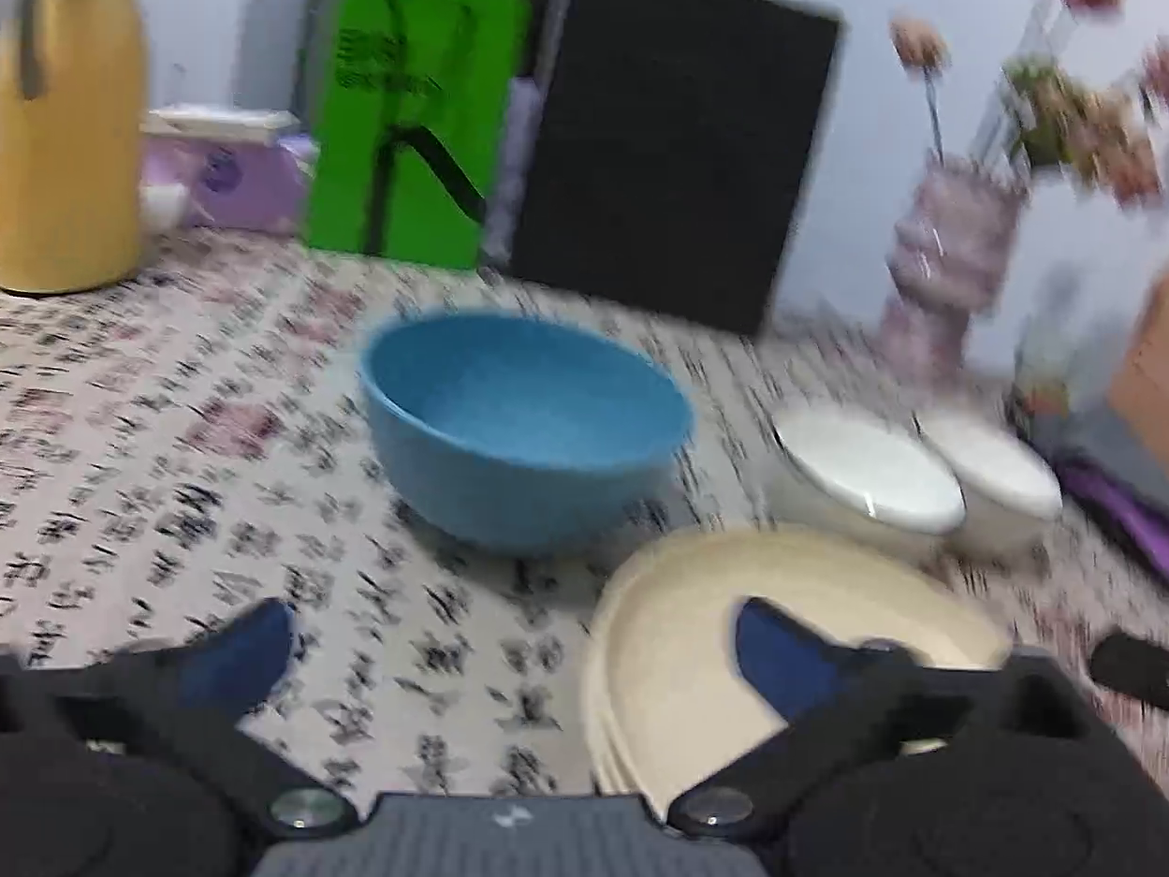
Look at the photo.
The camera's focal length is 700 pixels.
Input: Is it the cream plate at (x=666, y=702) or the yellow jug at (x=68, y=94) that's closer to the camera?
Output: the cream plate
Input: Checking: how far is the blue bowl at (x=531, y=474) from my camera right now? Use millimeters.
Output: 252 mm
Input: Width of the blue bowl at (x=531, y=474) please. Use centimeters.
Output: 12.5 cm
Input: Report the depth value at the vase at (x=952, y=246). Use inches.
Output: 24.3 in
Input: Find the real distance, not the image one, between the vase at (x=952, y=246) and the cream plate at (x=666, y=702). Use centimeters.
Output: 62.9 cm
